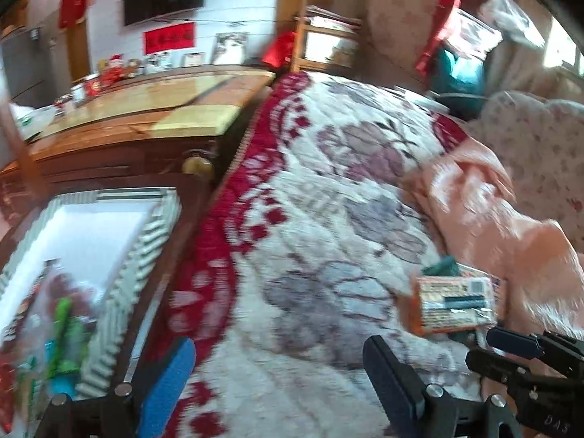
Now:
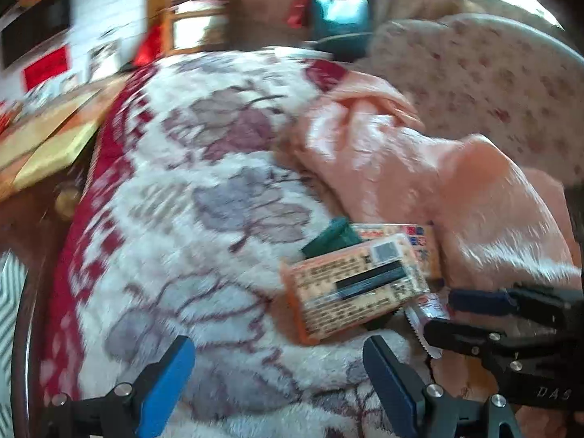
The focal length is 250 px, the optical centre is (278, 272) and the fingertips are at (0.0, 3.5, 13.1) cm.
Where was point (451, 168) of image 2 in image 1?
[529, 241]
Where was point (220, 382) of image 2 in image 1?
[362, 341]
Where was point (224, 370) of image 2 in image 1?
[364, 334]
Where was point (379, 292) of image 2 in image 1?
[467, 312]
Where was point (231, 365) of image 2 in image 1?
[369, 332]
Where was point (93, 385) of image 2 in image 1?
[248, 320]
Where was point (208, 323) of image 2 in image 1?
[354, 299]
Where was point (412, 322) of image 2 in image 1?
[479, 342]
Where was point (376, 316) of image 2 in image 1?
[461, 328]
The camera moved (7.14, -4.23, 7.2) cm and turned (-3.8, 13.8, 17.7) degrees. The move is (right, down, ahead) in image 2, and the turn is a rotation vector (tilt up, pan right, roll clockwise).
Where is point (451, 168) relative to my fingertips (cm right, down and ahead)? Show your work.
Same point in image 1: (529, 241)
Lens distortion: too large to triangulate
Depth ≈ 18.9 cm
Right of the camera ≈ 17.4 cm
Down from the camera ≈ -10.4 cm
From the fingertips = (right, down, depth) − fingertips = (17.4, -10.4, 18.9) − (0.0, 3.5, 13.1) = (17.4, -13.9, 5.8) cm
Is that point where the fingertips would close? no
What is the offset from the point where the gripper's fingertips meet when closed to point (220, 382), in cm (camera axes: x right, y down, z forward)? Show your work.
Same point in image 1: (362, 341)
Lens distortion: too large to triangulate
Depth ≈ 14.3 cm
Right of the camera ≈ -3.6 cm
Down from the camera ≈ 6.9 cm
From the fingertips = (right, down, depth) − fingertips = (-3.6, 6.9, 14.3) − (0.0, 3.5, 13.1) = (-3.6, 3.4, 1.2) cm
Is that point where the fingertips would close? no
